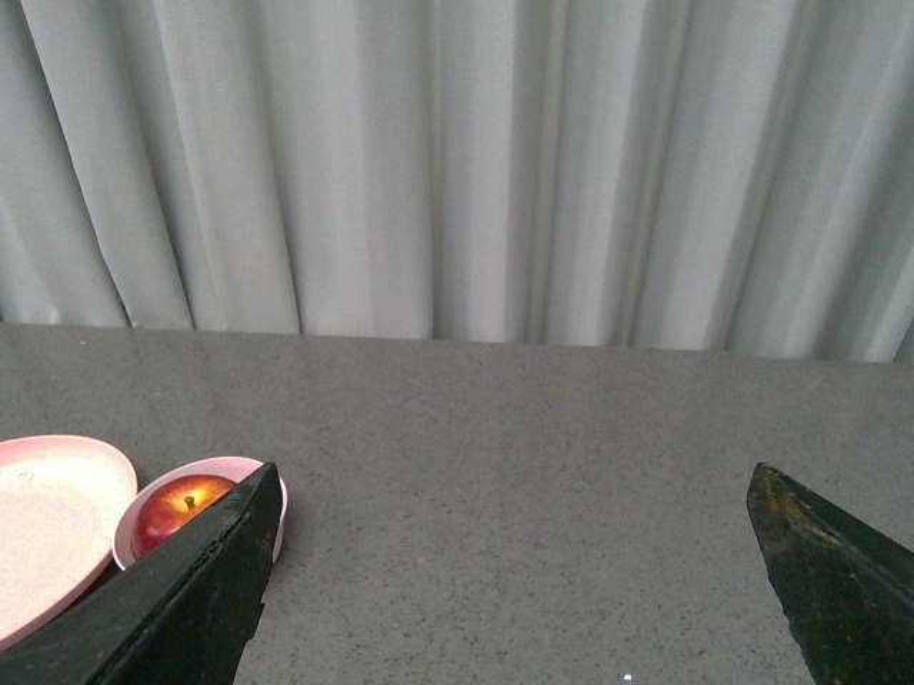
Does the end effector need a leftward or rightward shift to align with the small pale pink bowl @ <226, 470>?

left

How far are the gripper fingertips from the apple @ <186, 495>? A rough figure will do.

38 cm

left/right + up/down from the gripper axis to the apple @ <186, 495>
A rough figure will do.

left 21 cm, then down 23 cm

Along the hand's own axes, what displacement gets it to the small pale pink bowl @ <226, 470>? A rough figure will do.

left 20 cm, then down 25 cm, then forward 28 cm

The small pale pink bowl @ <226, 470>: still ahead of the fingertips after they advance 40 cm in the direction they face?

no

